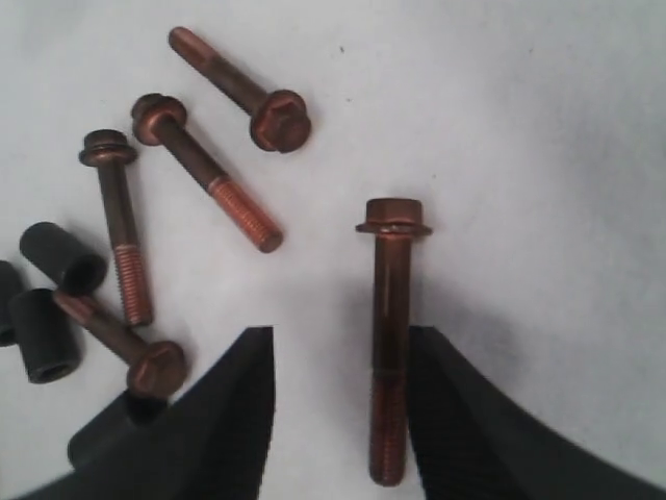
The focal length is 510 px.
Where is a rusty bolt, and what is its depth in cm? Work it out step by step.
Position in the image: (107, 151)
Edges: (100, 130), (152, 310)
Span in pixels = sqrt((152 - 100)^2 + (310 - 130)^2) = 187 px
True span ≈ 6.6 cm
Depth = focal length * true span / span in pixels = 510 * 6.6 / 187 = 18.0 cm
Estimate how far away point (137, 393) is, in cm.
15.8
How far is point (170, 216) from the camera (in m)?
0.181
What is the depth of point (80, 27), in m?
0.215
